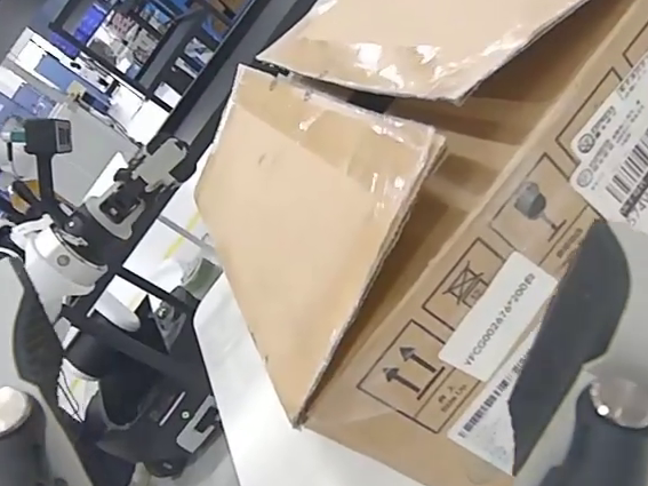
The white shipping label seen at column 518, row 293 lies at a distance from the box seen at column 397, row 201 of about 6.3 centimetres.
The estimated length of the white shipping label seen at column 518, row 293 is 5.0 centimetres.
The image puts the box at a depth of 19.8 centimetres.
